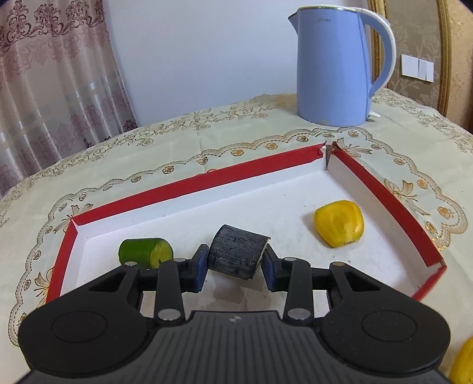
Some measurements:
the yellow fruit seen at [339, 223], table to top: 2.9 cm
